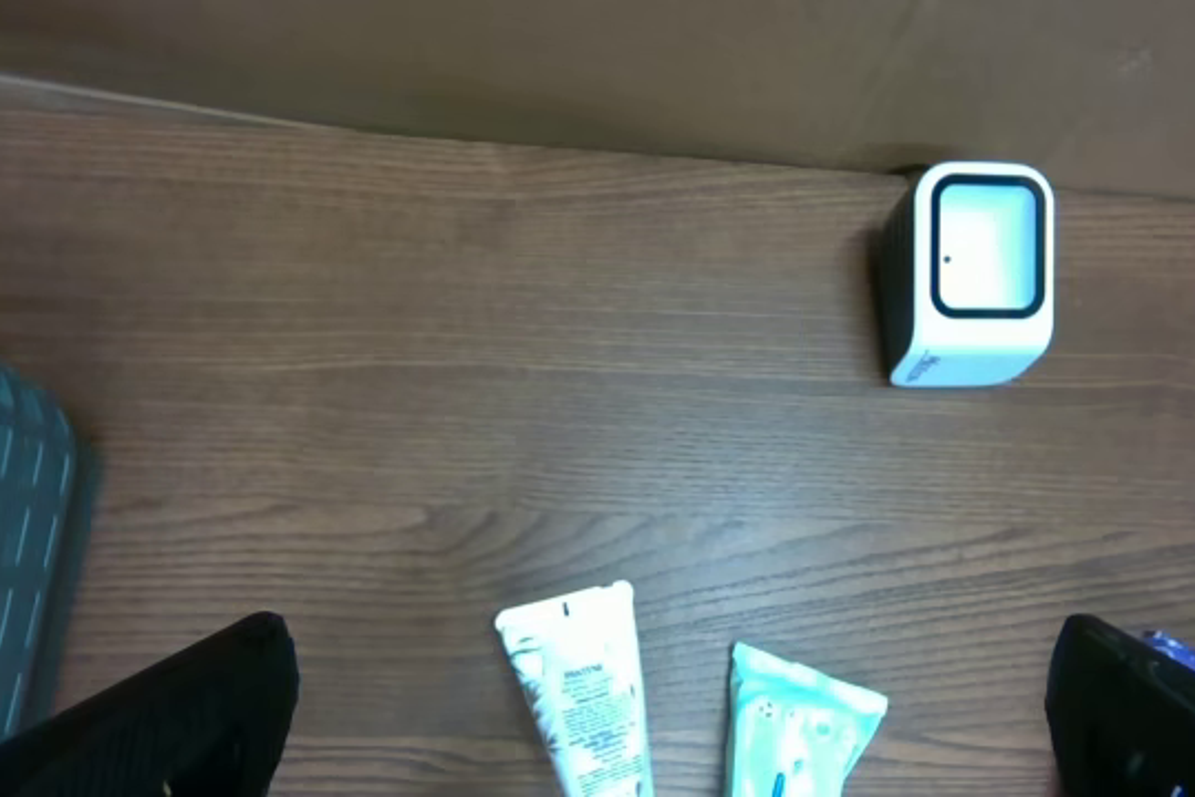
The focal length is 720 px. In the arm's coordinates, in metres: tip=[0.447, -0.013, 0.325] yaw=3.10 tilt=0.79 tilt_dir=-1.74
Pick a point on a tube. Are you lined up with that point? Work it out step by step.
Tube: pixel (572, 632)
Going straight down, the gripper lands at: (582, 645)
Gap right in the picture ~ -0.006 m
Gap up in the picture ~ 0.007 m
Picture right, in the arm's axes = (cos(yaw), sin(yaw)) = (cos(3.10), sin(3.10)) = (-0.999, 0.042)
Picture up, in the arm's axes = (-sin(yaw), cos(yaw)) = (-0.042, -0.999)
Move = gap right * picture right + gap up * picture up = -0.006 * (-0.999, 0.042) + 0.007 * (-0.042, -0.999) = (0.006, -0.007) m
New position = tip + move = (0.447, -0.013) + (0.006, -0.007) = (0.453, -0.020) m
Length of the move = sqrt(0.006**2 + (-0.007)**2) = 0.009 m
Lined up (within 0.02 m)? 0.009 < 0.02, so yes
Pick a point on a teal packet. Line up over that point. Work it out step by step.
Teal packet: pixel (806, 718)
Going straight down, the gripper lands at: (582, 645)
Gap right in the picture ~ 0.123 m
Gap up in the picture ~ -0.036 m
Picture right, in the arm's axes = (cos(yaw), sin(yaw)) = (cos(3.10), sin(3.10)) = (-0.999, 0.042)
Picture up, in the arm's axes = (-sin(yaw), cos(yaw)) = (-0.042, -0.999)
Move = gap right * picture right + gap up * picture up = 0.123 * (-0.999, 0.042) + (-0.036) * (-0.042, -0.999) = (-0.121, 0.041) m
New position = tip + move = (0.447, -0.013) + (-0.121, 0.041) = (0.326, 0.028) m
Length of the move = sqrt((-0.121)**2 + 0.041**2) = 0.128 m
Lined up before the move (within 0.02 m)? 0.128 >= 0.02, so no
